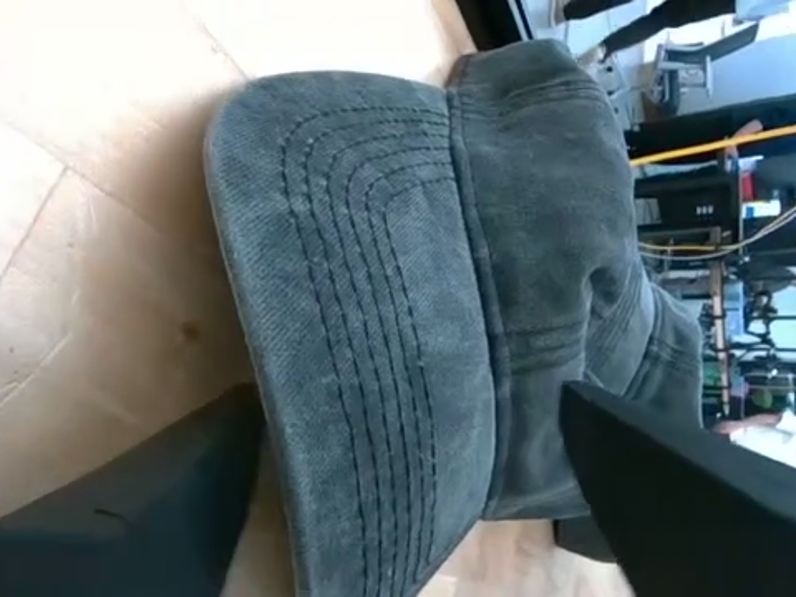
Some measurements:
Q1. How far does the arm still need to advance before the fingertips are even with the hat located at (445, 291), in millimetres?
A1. Estimated 24 millimetres.

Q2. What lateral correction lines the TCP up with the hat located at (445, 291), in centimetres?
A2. That's 1.1 centimetres right.

